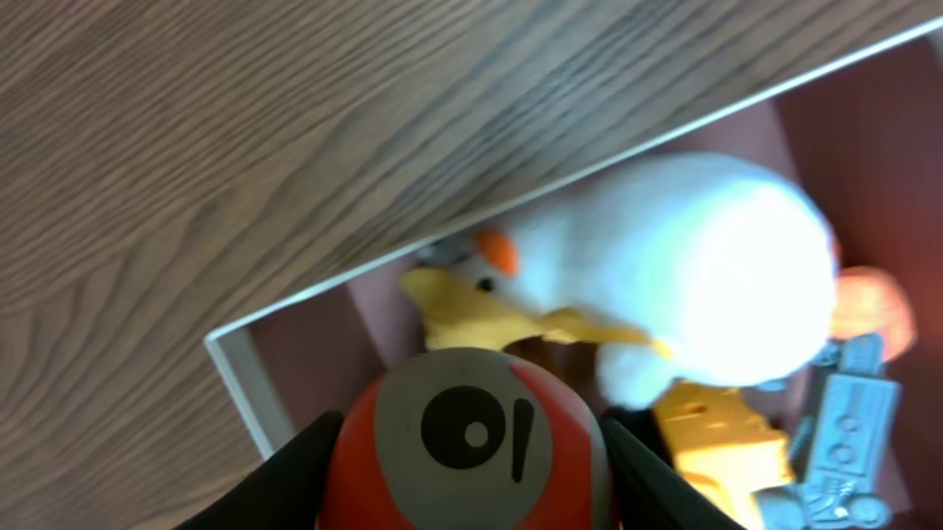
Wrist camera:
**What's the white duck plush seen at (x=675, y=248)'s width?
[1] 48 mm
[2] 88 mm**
[2] 88 mm

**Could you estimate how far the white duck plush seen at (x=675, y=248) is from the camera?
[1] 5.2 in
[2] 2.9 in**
[1] 5.2 in

